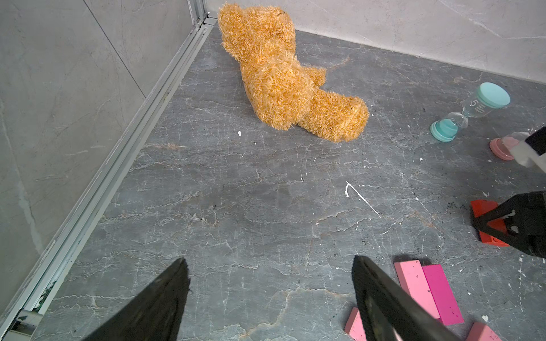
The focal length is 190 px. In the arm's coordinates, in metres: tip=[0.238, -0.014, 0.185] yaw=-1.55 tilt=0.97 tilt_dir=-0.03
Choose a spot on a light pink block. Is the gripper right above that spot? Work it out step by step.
Light pink block: at (482, 328)
Going straight down, the gripper lands at: (263, 273)
Error right in the picture ≈ 0.264 m
Error up in the picture ≈ -0.056 m
Picture right, in the arm's axes = (cos(yaw), sin(yaw)) = (cos(-1.55), sin(-1.55)) = (0.021, -1.000)
Picture up, in the arm's axes = (-sin(yaw), cos(yaw)) = (1.000, 0.021)
Move = error right × picture right + error up × picture up = 0.264 × (0.021, -1.000) + (-0.056) × (1.000, 0.021) = (-0.050, -0.265) m
Target = tip + move = (0.238, -0.014) + (-0.050, -0.265) = (0.188, -0.279) m
Length of the move = √((-0.050)² + (-0.265)²) = 0.270 m
Lined up (within 0.02 m)? 0.270 ≥ 0.02, so no
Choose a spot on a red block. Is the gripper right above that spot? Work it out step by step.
Red block: at (482, 206)
Going straight down, the gripper lands at: (263, 273)
Error right in the picture ≈ 0.330 m
Error up in the picture ≈ 0.081 m
Picture right, in the arm's axes = (cos(yaw), sin(yaw)) = (cos(-1.55), sin(-1.55)) = (0.021, -1.000)
Picture up, in the arm's axes = (-sin(yaw), cos(yaw)) = (1.000, 0.021)
Move = error right × picture right + error up × picture up = 0.330 × (0.021, -1.000) + 0.081 × (1.000, 0.021) = (0.088, -0.328) m
Target = tip + move = (0.238, -0.014) + (0.088, -0.328) = (0.326, -0.342) m
Length of the move = √(0.088² + (-0.328)²) = 0.340 m
Lined up (within 0.02 m)? 0.340 ≥ 0.02, so no
